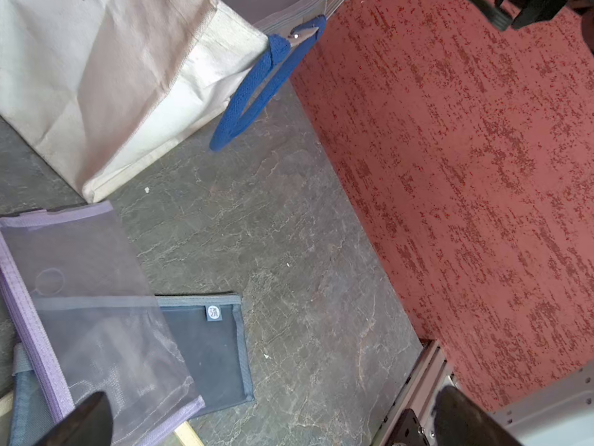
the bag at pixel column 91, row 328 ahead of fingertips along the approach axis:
16.2 cm.
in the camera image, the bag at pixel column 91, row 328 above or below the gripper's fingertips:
Above.
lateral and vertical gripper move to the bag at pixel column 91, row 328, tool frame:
16.7 cm to the left, then 12.9 cm down.
